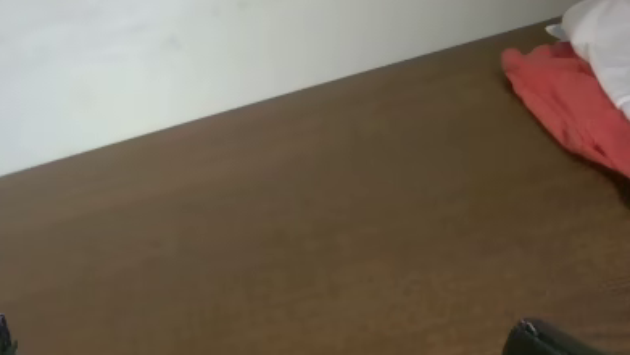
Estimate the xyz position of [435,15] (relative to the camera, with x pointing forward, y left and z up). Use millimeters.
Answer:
(606, -136, 185)

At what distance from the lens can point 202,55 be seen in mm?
585

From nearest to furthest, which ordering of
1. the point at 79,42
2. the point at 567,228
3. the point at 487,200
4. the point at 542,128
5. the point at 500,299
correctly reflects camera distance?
the point at 500,299, the point at 567,228, the point at 487,200, the point at 542,128, the point at 79,42

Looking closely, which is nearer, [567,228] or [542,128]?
[567,228]

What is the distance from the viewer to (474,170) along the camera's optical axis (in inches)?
16.41

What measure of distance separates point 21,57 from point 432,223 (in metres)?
0.477

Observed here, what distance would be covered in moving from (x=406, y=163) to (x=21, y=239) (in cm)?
36.9

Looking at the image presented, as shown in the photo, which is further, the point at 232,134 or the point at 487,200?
the point at 232,134

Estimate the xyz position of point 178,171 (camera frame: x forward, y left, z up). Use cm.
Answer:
(52.2, 14.0, 0.6)

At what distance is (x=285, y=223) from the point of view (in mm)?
411

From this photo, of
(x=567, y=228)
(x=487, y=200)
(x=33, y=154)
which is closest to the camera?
(x=567, y=228)

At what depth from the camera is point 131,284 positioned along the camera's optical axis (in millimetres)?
391

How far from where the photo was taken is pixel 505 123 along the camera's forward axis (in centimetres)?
46.2

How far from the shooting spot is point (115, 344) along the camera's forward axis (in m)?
0.342

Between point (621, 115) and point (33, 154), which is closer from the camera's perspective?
point (621, 115)

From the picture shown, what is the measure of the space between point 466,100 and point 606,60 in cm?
11.8

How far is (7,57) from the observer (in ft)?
1.796

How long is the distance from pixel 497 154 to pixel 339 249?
0.497ft

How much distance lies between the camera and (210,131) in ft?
1.911

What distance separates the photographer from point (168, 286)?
380 mm

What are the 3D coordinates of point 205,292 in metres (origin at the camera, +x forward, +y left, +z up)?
(0.366, 0.078, -0.081)

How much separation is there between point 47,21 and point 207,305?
0.383 metres

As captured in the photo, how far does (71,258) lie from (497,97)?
410 millimetres
